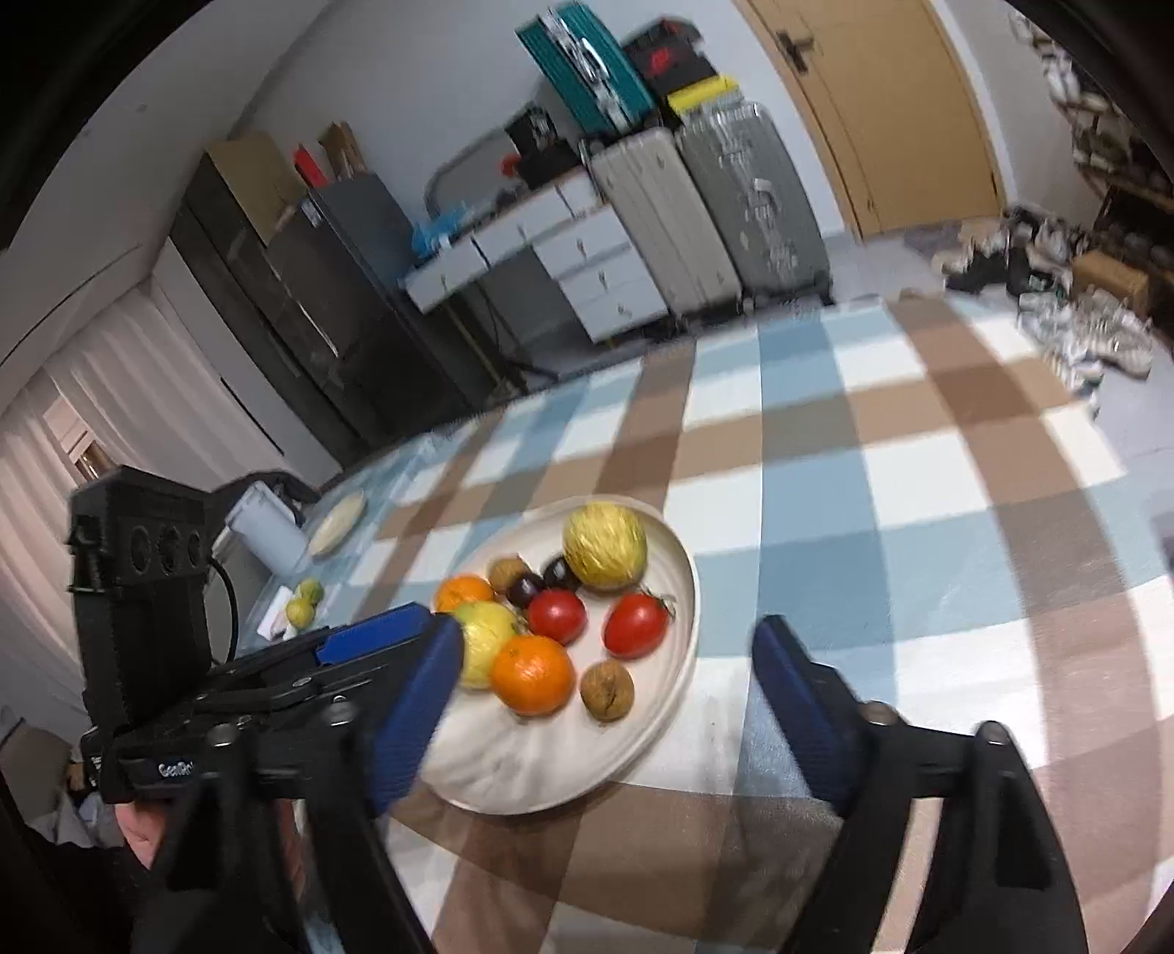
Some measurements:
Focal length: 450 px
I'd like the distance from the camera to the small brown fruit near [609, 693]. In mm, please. ~195 mm
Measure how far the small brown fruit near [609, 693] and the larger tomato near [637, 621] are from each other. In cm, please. ~4.0 cm
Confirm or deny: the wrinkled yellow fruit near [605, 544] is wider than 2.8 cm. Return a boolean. true
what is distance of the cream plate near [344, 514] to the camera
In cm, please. ~94.5 cm
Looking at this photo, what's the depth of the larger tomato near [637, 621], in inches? ~8.6 in
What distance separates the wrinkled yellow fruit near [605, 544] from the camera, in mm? ~242 mm
